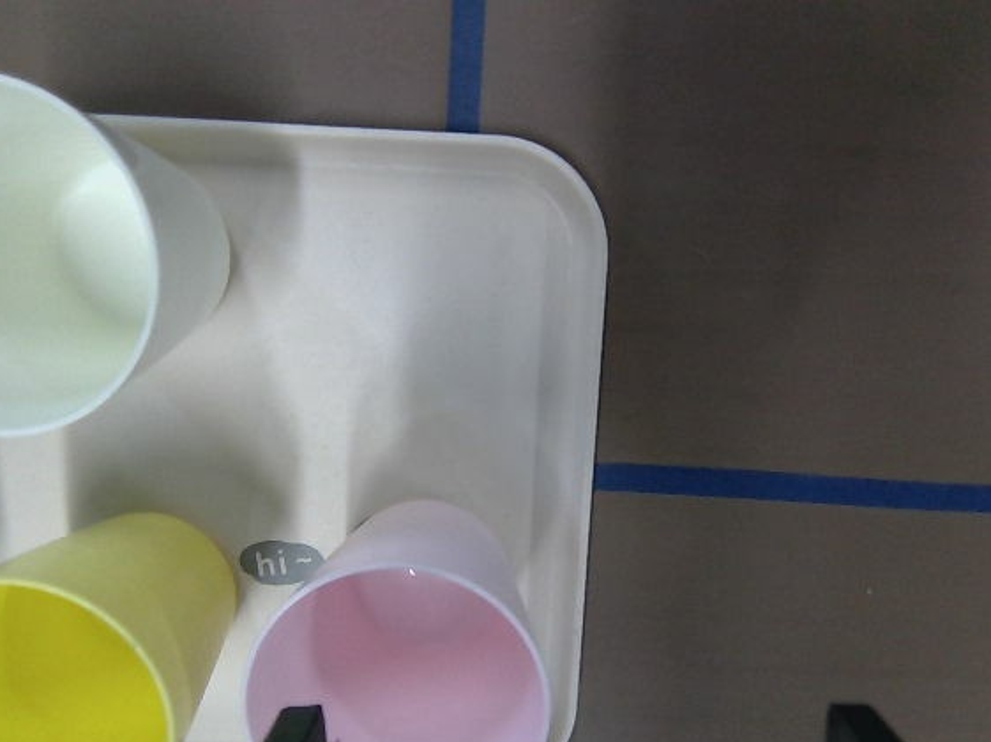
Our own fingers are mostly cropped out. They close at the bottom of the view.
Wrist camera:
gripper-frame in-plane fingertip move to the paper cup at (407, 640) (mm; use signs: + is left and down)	(+53, +32)
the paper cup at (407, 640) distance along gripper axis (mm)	125
